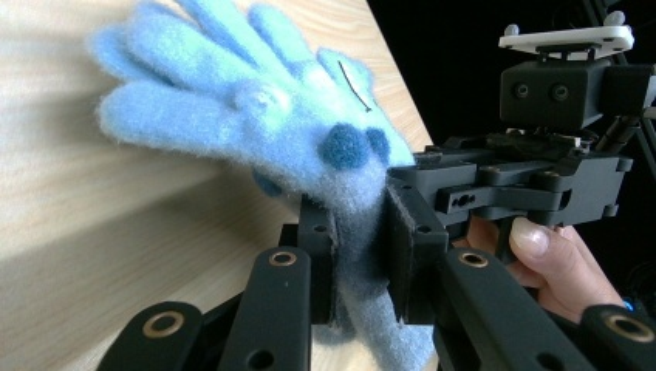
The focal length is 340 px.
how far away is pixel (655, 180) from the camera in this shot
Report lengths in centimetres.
97.7 cm.
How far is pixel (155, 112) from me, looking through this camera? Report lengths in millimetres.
73 mm.
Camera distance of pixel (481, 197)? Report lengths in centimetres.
13.1 cm.
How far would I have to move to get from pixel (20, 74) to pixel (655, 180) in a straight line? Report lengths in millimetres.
1366 mm.
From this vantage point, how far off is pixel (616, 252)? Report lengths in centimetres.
114.3 cm.
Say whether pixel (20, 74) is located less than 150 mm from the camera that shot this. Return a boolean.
True
